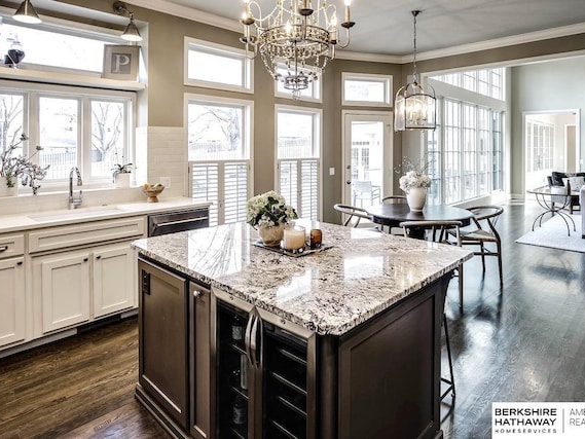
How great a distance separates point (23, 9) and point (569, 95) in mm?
12914

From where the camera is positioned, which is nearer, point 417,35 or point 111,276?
point 111,276

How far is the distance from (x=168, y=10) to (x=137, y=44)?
0.47 meters

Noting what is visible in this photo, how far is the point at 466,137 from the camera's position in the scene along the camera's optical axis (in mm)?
9770

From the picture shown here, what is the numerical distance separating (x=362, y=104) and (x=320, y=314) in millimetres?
5724

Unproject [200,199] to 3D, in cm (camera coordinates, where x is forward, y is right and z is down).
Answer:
(470, -102, -22)

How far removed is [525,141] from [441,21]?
30.3 feet

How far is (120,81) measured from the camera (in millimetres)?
4072

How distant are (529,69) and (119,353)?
43.5 ft

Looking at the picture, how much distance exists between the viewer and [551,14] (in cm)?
476

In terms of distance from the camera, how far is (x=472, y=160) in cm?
1018

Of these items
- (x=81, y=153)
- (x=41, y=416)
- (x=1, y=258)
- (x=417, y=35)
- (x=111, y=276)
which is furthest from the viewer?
(x=417, y=35)

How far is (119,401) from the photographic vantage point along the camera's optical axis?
2471 millimetres

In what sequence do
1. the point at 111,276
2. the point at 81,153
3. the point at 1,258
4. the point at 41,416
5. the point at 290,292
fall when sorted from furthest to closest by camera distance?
the point at 81,153 > the point at 111,276 > the point at 1,258 > the point at 41,416 > the point at 290,292

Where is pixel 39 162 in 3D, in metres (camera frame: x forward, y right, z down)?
(3.87, -2.30, -0.52)

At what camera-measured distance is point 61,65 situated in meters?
3.95

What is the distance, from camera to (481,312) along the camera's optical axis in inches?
146

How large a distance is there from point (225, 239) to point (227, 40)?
325 centimetres

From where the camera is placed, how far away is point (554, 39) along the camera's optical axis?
5330mm

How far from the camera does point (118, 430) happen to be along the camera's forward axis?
7.24 ft

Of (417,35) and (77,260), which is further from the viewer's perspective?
(417,35)

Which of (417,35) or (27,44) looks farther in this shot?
(417,35)

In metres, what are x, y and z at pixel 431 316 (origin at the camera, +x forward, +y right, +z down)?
(1.96, 0.66, 0.46)
